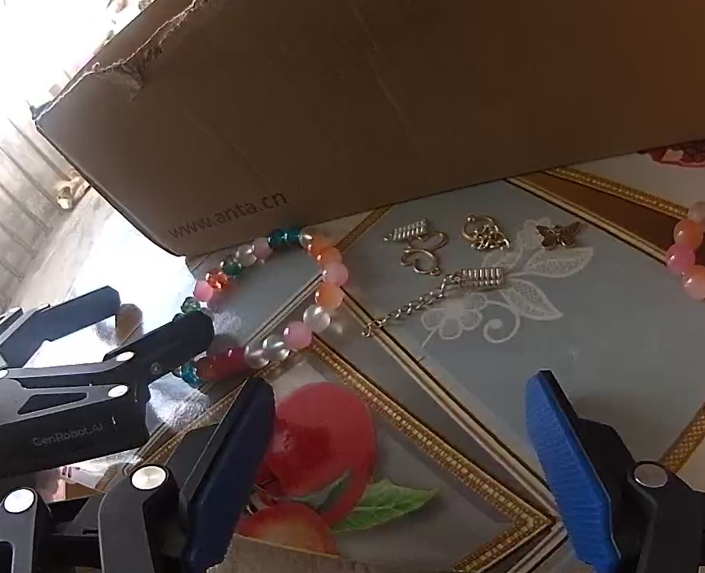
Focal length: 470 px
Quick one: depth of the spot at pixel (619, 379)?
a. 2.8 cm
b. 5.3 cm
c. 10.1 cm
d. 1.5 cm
c
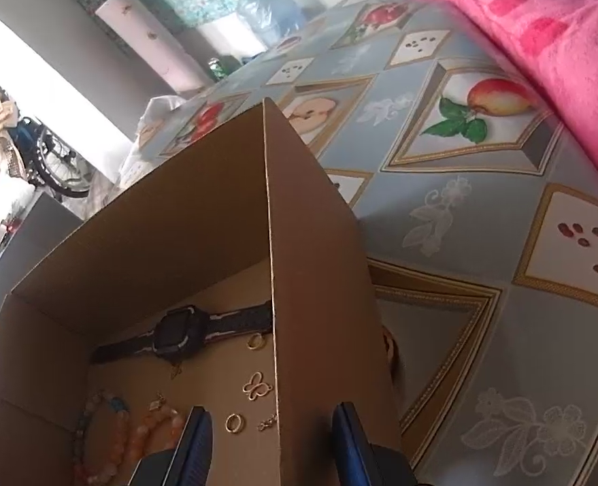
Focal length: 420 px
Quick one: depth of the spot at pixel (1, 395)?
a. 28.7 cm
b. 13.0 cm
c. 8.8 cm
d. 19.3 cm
a
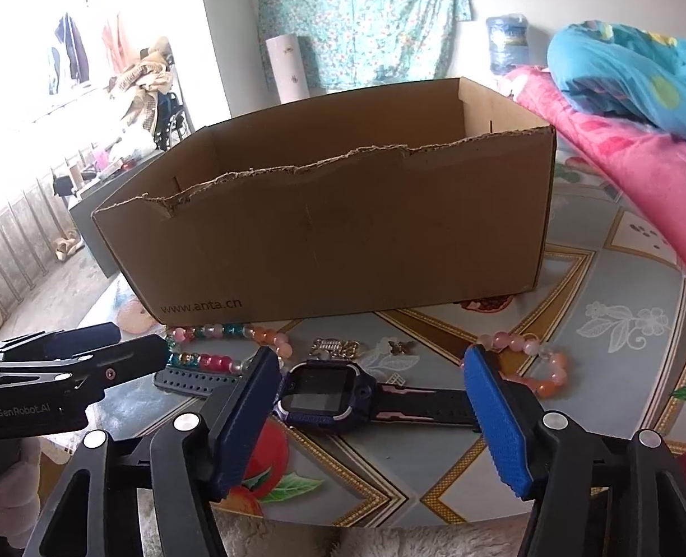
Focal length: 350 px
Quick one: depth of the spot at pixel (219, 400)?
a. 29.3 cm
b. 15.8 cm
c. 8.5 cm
c
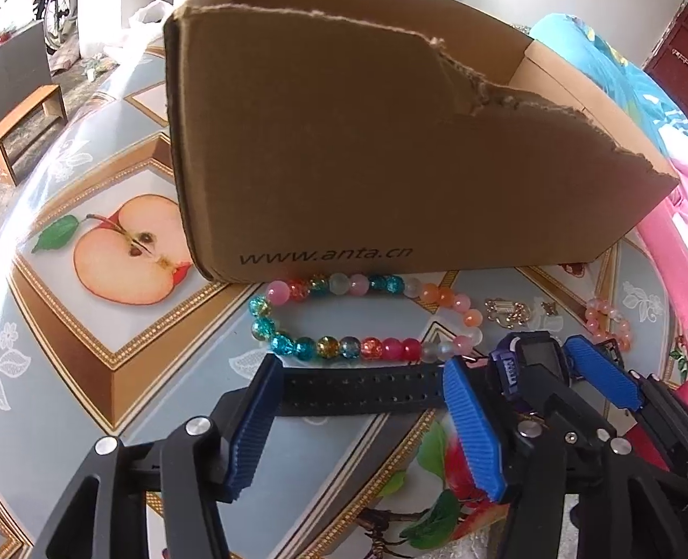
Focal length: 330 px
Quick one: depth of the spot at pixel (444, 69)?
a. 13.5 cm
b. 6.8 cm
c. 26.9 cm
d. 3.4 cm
b
